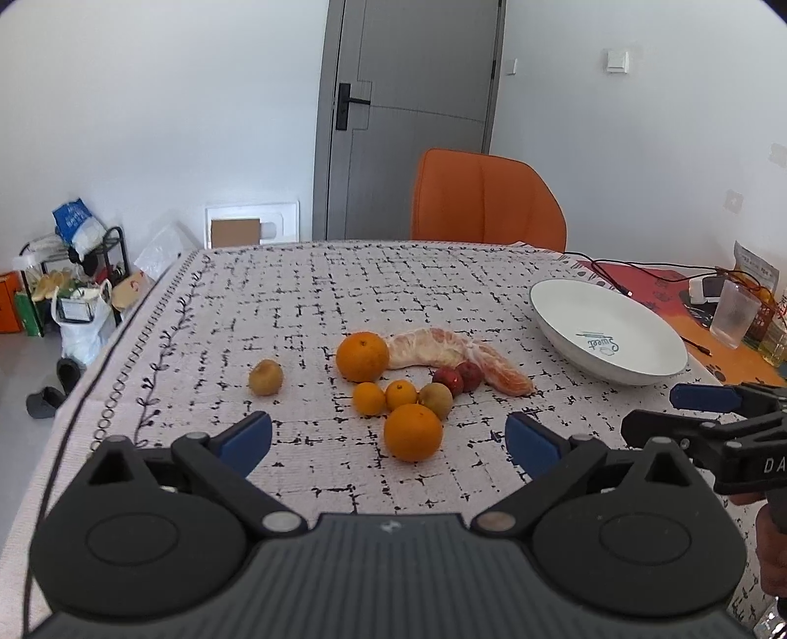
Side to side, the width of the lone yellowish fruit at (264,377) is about 2.7 centimetres.
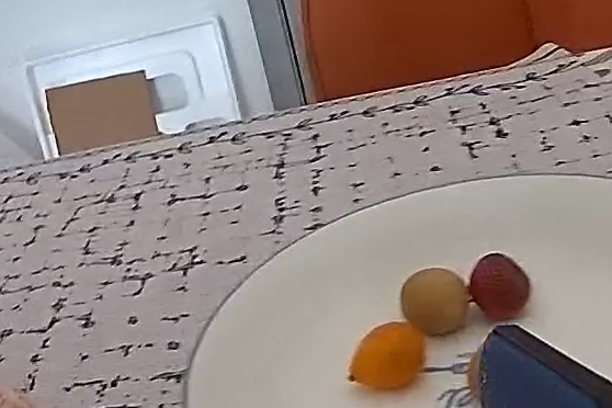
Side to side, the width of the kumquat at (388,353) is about 2.8 centimetres.
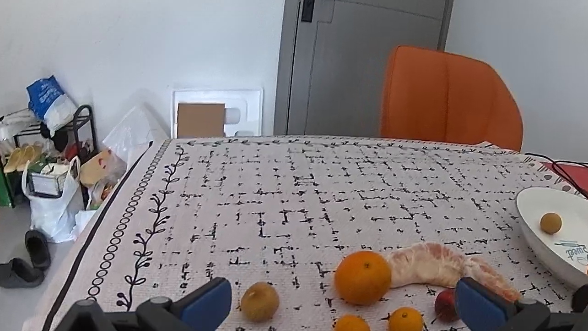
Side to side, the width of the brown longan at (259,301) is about 2.5 centimetres.
